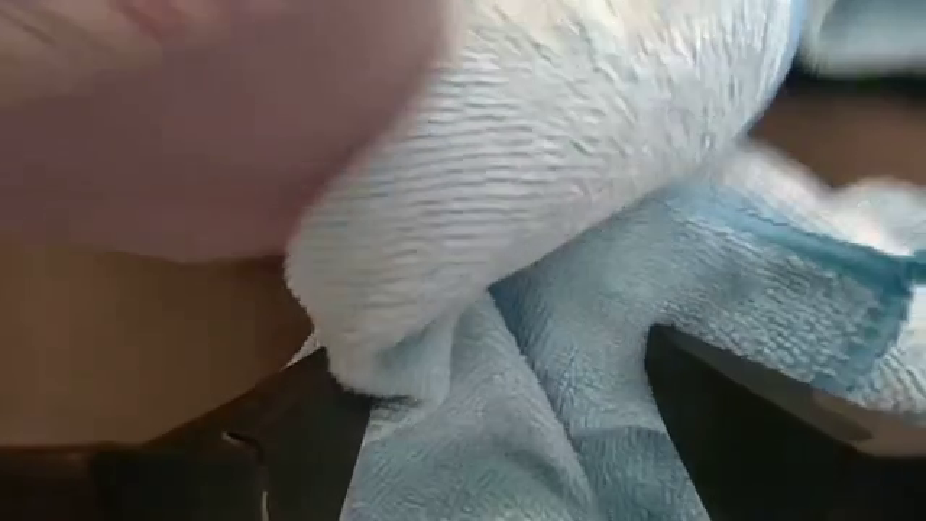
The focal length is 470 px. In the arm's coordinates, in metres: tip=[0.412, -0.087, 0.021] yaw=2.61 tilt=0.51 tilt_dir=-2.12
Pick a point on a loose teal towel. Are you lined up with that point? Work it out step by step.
Loose teal towel: pixel (608, 420)
Spot straight below the gripper: (511, 344)
Offset right in the image ≈ 0.021 m
Offset up in the image ≈ -0.016 m
Image right, in the arm's axes = (cos(yaw), sin(yaw)) = (cos(2.61), sin(2.61)) = (-0.862, 0.507)
Image up, in the arm's axes = (-sin(yaw), cos(yaw)) = (-0.507, -0.862)
Move = offset right × image right + offset up × image up = 0.021 × (-0.862, 0.507) + (-0.016) × (-0.507, -0.862) = (-0.010, 0.024) m
Target = tip + move = (0.412, -0.087) + (-0.010, 0.024) = (0.402, -0.063) m
Distance to move = √((-0.010)² + 0.024²) = 0.026 m
Lined up (within 0.02 m)? 0.026 ≥ 0.02, so no
